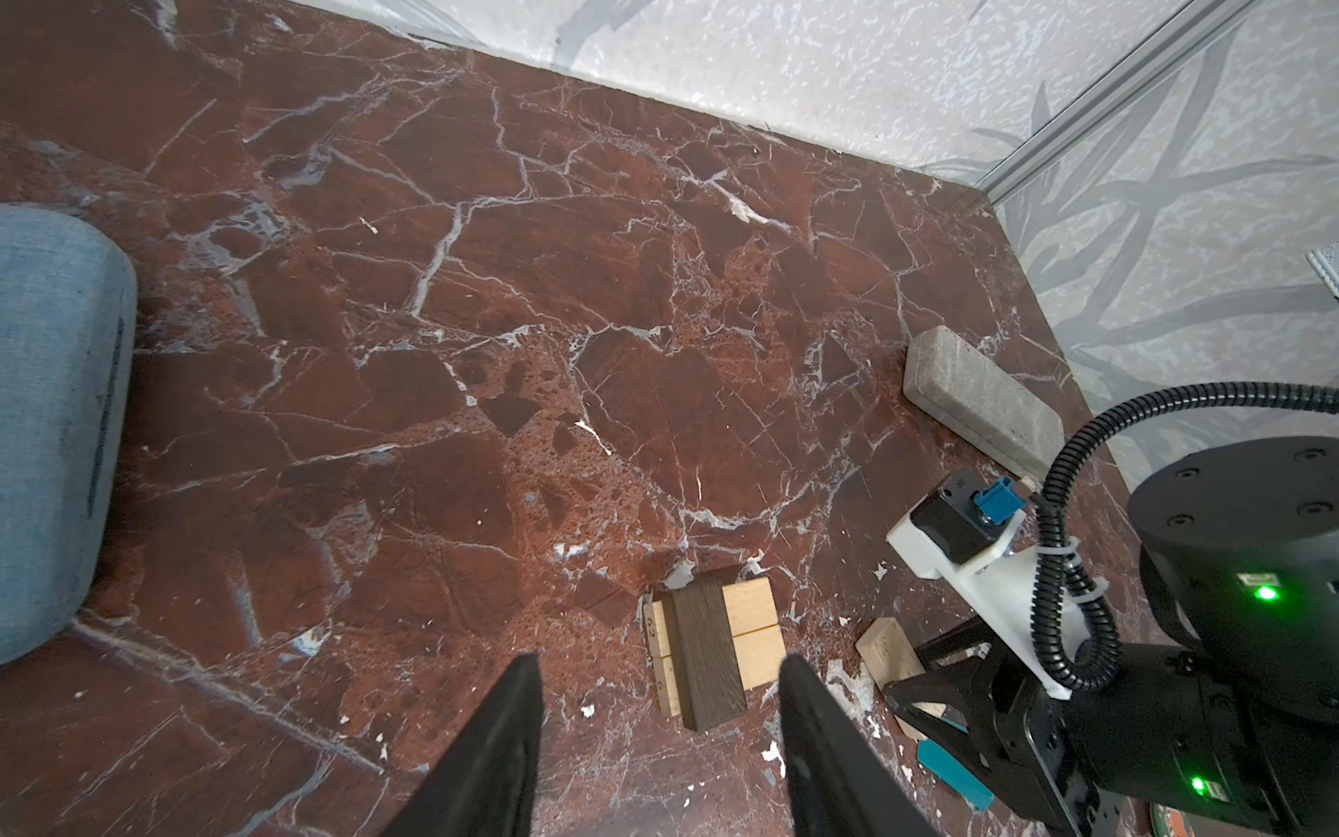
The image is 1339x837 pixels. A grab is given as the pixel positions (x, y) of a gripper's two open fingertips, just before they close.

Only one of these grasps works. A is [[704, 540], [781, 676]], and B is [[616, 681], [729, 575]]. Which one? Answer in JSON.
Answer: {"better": "B", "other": "misses"}

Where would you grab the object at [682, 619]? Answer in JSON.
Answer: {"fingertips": [[649, 576], [723, 734]]}

